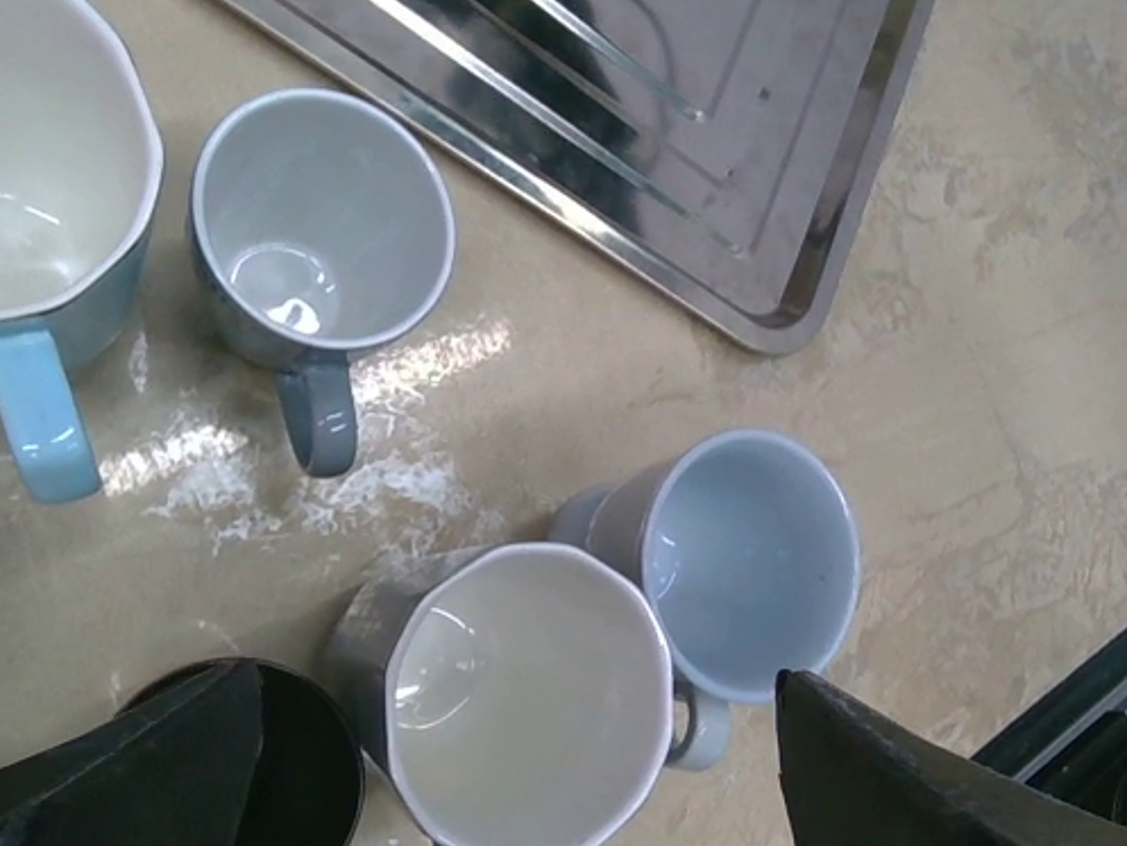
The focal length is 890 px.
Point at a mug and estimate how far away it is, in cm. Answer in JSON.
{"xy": [318, 225], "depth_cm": 29.1}
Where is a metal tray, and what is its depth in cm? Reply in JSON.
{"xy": [697, 128], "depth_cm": 38.9}
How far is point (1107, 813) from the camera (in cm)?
47.8
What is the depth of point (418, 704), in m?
0.32
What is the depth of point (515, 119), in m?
0.35
